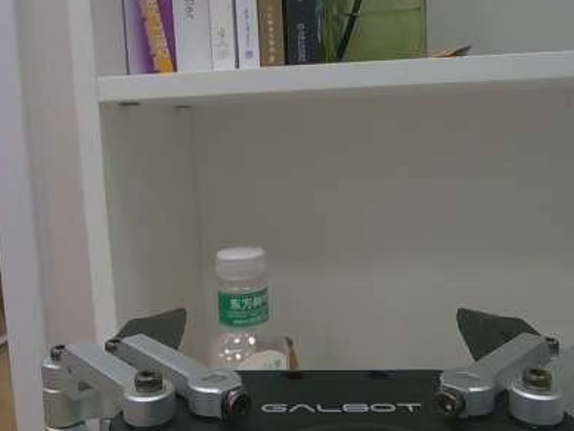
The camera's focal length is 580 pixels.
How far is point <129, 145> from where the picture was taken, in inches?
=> Depth: 19.1 inches.
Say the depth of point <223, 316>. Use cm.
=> Somewhere near 46.6 centimetres.
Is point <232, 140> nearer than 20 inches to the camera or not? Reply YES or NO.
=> NO
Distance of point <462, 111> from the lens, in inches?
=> It's roughly 24.6 inches from the lens.
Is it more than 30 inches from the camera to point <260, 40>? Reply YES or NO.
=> NO
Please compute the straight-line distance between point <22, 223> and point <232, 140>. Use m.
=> I'd say 0.282 metres.
